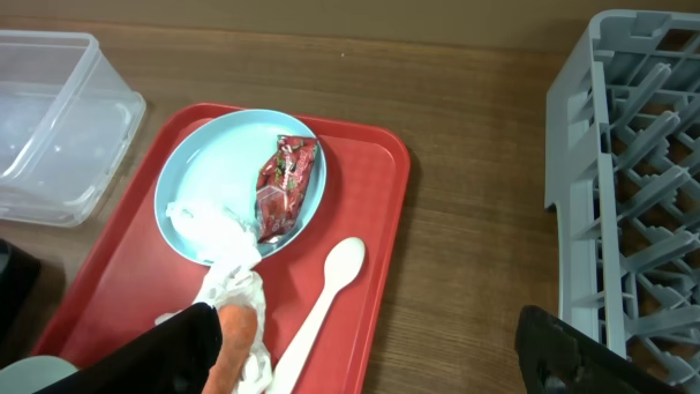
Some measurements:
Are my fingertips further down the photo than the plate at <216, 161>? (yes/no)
Yes.

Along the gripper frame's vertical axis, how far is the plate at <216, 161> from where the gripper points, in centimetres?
You'd move 8.1 centimetres down.

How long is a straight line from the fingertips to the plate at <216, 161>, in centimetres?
It's 37.6 centimetres.

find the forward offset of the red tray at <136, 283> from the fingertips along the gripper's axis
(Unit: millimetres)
222 millimetres more.

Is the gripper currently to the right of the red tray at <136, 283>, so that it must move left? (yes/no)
yes

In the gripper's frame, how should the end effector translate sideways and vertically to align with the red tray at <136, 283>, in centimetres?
Go 22.9 centimetres left and 17.2 centimetres down.

